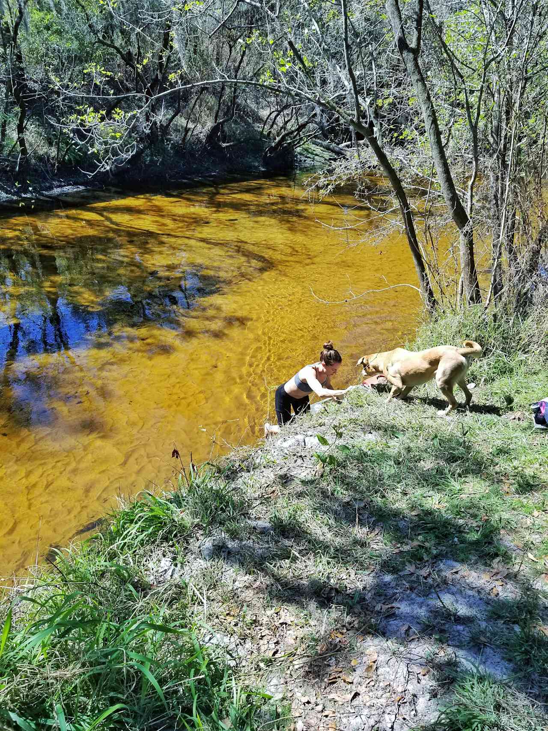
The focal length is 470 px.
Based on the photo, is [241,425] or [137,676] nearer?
[137,676]

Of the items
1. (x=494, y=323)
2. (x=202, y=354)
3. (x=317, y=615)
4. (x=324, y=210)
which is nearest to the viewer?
(x=317, y=615)

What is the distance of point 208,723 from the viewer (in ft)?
6.97

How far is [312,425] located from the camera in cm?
481

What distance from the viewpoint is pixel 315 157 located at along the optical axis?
24609mm

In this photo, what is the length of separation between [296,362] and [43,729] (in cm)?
585

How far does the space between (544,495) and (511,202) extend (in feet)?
12.1

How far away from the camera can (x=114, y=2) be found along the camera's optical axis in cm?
838

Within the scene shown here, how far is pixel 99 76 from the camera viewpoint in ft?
55.0

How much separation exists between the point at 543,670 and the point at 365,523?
1302 mm

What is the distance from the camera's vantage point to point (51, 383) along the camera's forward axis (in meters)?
7.08

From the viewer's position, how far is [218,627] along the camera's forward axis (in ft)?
8.86

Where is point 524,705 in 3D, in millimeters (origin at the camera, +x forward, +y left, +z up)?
(2094, -1105, -1500)

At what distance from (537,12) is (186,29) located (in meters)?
8.83

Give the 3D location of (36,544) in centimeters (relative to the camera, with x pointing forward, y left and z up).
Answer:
(451, 226, -170)

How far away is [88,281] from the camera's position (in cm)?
1062

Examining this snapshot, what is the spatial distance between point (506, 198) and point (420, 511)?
4.02 meters

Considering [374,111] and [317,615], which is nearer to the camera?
[317,615]

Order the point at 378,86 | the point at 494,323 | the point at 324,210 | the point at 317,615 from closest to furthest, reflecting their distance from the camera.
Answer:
the point at 317,615, the point at 494,323, the point at 378,86, the point at 324,210

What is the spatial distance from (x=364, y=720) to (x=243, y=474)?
2.09m

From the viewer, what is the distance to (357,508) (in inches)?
135

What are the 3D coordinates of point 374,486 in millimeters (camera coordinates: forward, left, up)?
(3629, -767, -926)

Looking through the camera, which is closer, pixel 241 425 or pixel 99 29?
pixel 241 425
